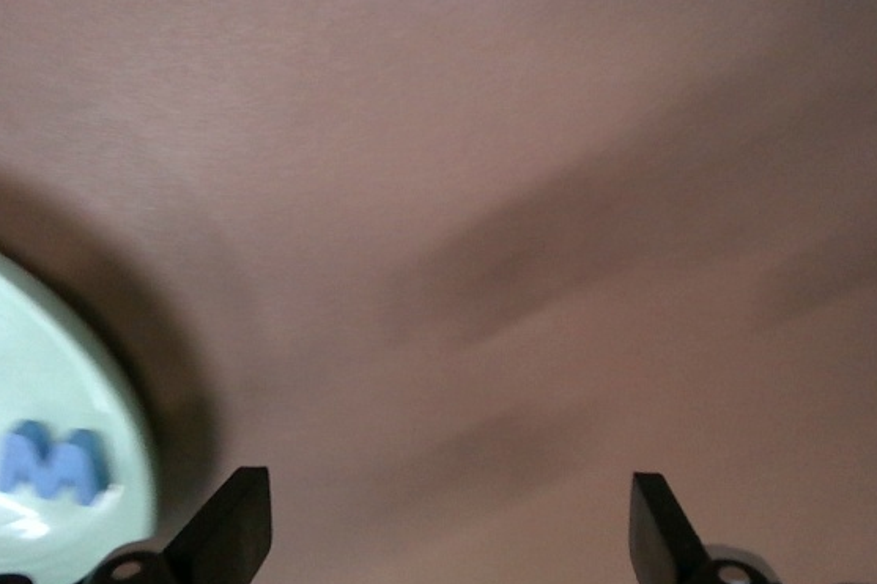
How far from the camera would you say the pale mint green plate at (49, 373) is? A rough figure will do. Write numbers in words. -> two hundred twenty-four millimetres
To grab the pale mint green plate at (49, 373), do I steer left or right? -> left
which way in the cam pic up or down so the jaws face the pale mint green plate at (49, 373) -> up
